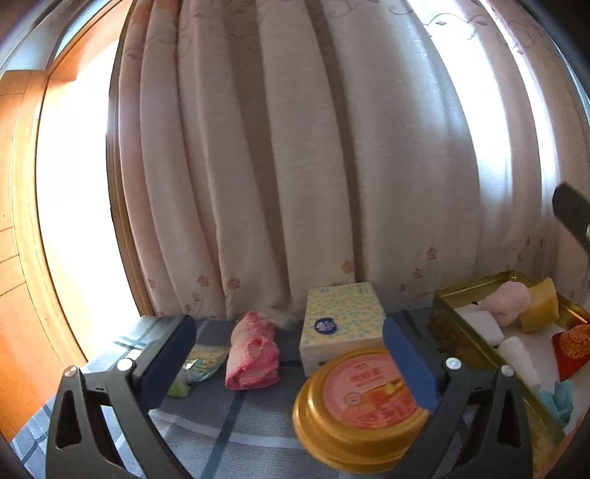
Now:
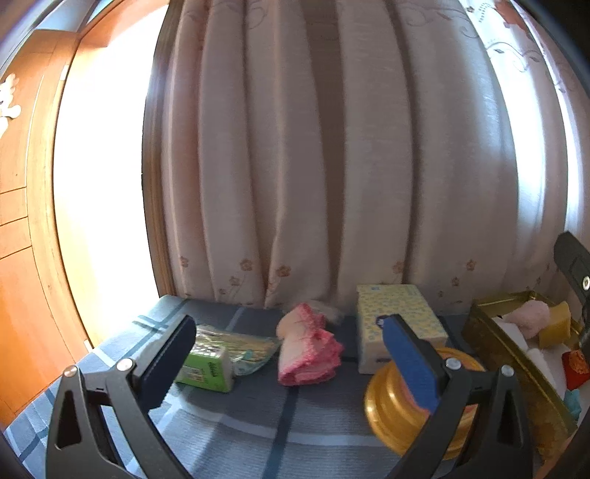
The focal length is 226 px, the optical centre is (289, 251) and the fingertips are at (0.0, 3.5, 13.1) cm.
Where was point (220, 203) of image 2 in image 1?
[169, 227]
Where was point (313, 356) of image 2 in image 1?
[249, 362]
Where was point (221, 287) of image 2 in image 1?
[186, 304]
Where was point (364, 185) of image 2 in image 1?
[296, 191]
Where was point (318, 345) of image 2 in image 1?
[255, 351]
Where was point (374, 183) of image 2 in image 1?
[305, 187]
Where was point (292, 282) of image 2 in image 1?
[245, 292]
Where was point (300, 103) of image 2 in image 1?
[222, 123]
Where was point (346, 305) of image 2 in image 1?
[300, 310]
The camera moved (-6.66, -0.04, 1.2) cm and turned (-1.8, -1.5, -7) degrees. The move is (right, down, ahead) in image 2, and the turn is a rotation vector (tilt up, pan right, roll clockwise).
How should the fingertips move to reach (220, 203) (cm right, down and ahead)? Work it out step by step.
Same point in image 1: (169, 227)
Lens distortion: too large to triangulate
Estimated depth ≈ 28.5 cm
Right of the camera ≈ -9.1 cm
Down from the camera ≈ -6.4 cm
From the fingertips = (right, down, depth) - fingertips = (-9.1, -6.4, 28.5) - (0.0, 3.5, 13.1) = (-9.1, -9.9, 15.4) cm
Would the fingertips close on that exact spot? no
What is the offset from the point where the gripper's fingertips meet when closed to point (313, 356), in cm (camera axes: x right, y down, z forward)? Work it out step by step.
Same point in image 1: (249, 362)
Lens distortion: too large to triangulate
Estimated depth ≈ 18.6 cm
Right of the camera ≈ 2.2 cm
Down from the camera ≈ 9.4 cm
From the fingertips = (right, down, depth) - fingertips = (2.2, 9.4, 18.6) - (0.0, 3.5, 13.1) = (2.2, 5.9, 5.5) cm
Would the fingertips close on that exact spot? no
